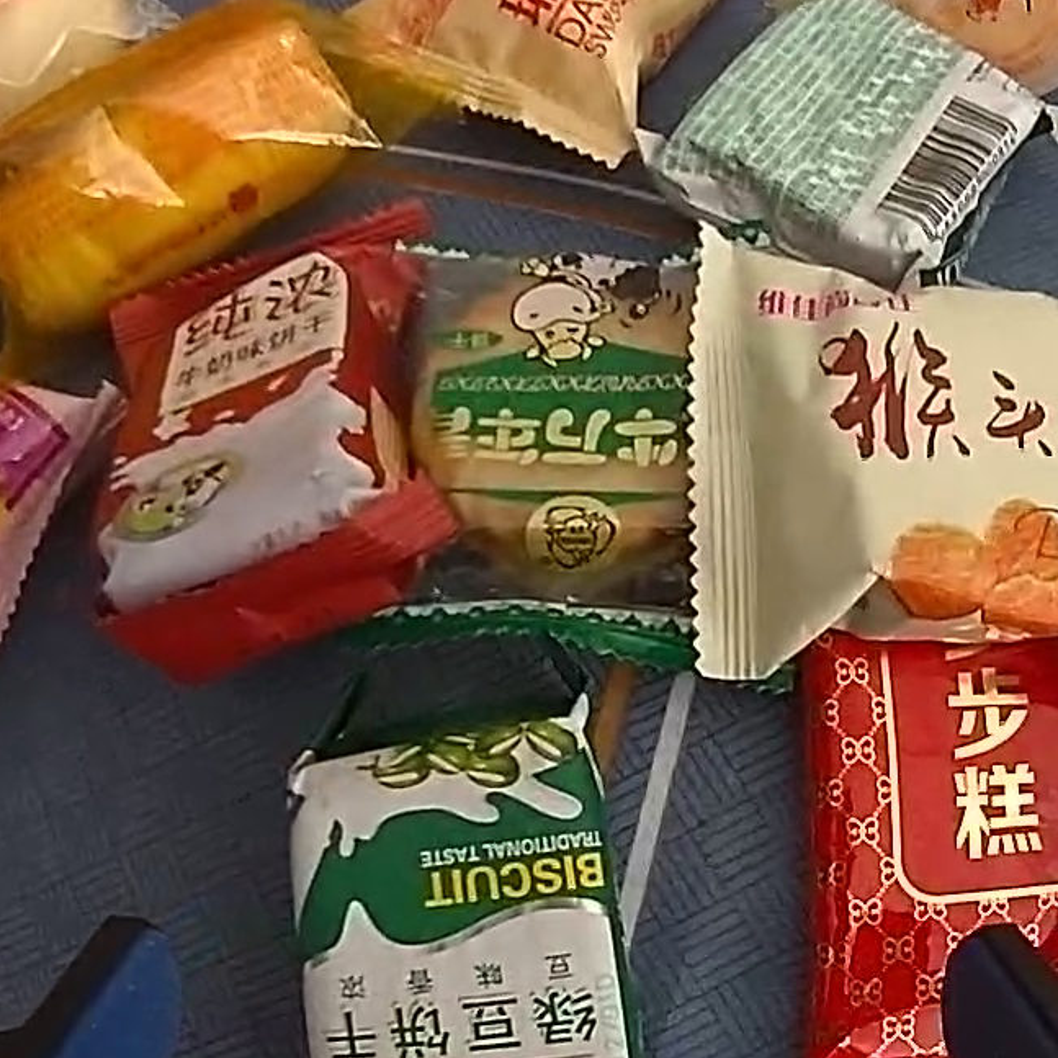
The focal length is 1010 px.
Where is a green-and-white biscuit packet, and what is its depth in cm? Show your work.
Pixel: (470, 960)
Edge pixels: (301, 961), (622, 928)
Apparent span = √((622 − 301)² + (961 − 928)²) = 323 px
Actual span ≈ 4.0 cm
Distance from the camera = focal length × actual span ÷ apparent span = 1010 × 4.0 ÷ 323 = 12.5 cm
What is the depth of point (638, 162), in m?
0.179
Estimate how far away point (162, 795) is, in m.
0.152
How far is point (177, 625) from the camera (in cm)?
12.6
